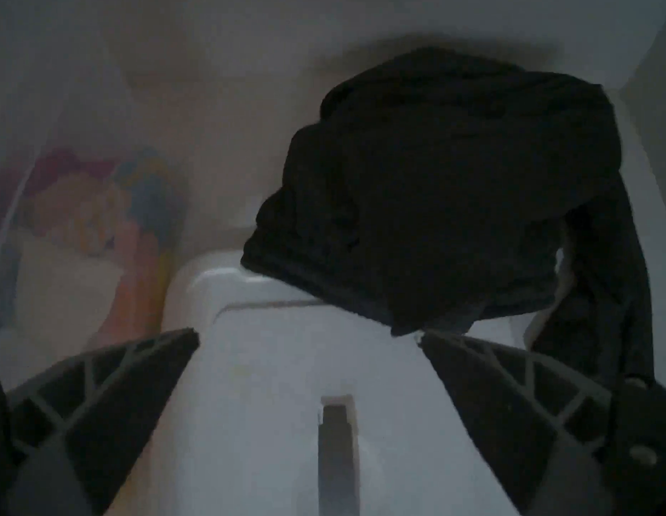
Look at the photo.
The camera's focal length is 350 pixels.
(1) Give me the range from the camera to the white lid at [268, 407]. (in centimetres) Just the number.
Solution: 27.5
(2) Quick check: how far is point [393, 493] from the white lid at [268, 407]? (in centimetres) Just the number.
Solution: 11.4
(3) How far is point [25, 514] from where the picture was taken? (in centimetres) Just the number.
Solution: 4.2
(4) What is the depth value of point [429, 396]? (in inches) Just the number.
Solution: 10.8
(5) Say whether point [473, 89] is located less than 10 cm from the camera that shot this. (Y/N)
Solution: N
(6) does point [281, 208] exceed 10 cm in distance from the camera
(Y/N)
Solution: Y
